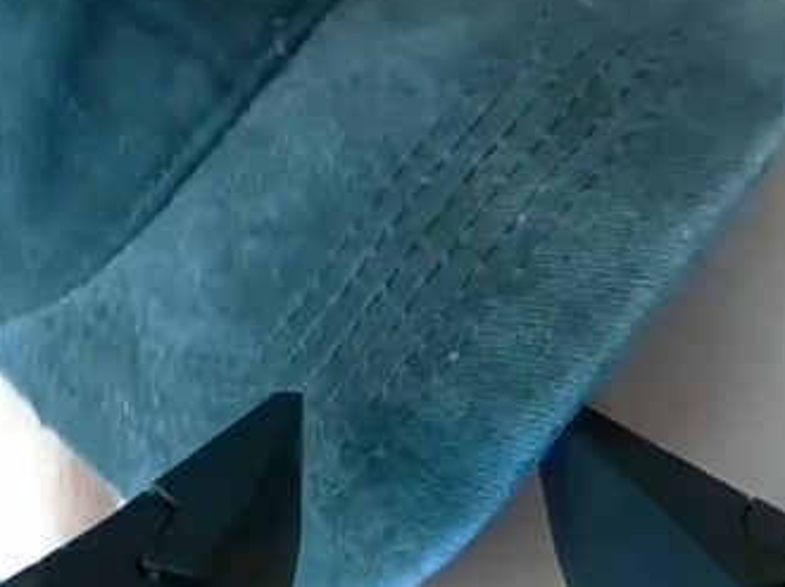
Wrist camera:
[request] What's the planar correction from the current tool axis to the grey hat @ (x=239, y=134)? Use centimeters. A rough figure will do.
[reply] The gripper should go 4 centimeters to the left and 3 centimeters up.
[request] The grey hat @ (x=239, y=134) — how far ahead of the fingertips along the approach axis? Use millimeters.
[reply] Estimated 66 millimeters.
